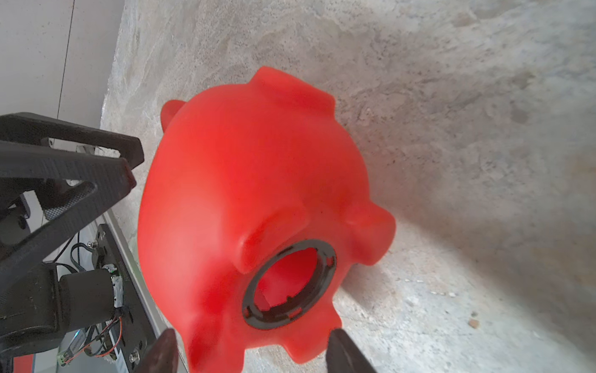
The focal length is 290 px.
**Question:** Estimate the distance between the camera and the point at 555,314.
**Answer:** Roughly 0.125 metres.

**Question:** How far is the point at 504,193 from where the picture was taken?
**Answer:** 0.134 metres from the camera.

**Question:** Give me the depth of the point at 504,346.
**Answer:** Roughly 0.134 metres from the viewpoint.

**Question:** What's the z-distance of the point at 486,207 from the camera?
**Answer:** The camera is 0.137 metres from the point at 486,207.

